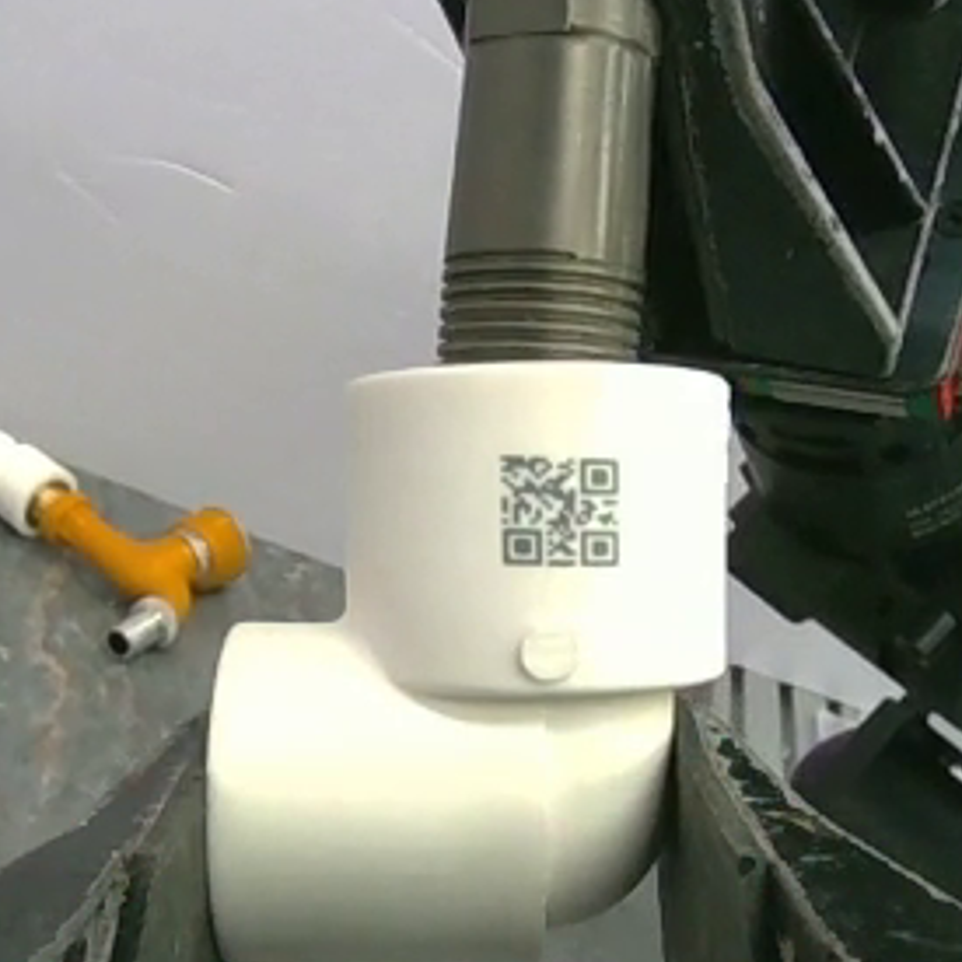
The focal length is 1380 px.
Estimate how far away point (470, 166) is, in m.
0.127
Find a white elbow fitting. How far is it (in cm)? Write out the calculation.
Position in the image: (435, 767)
Endpoints: (467, 369), (467, 960)
Size in the image = 960 - 369 = 591 px
Real size ≈ 5.4 cm
Depth = focal length * real size / size in the image = 1380 * 5.4 / 591 = 12.6 cm
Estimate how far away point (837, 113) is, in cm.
16.9
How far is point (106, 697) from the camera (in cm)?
58.6
